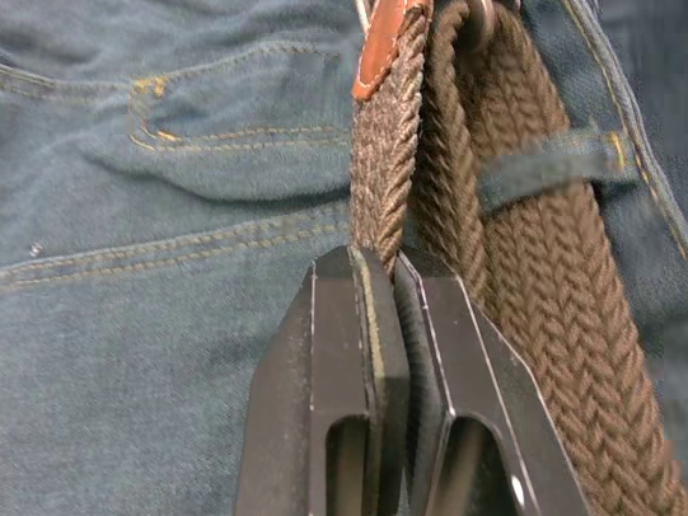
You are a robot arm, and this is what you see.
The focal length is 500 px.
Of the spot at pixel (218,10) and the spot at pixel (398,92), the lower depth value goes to the spot at pixel (398,92).
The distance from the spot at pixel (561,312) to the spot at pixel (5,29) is 29 cm.
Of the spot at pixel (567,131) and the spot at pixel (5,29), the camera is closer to the spot at pixel (567,131).
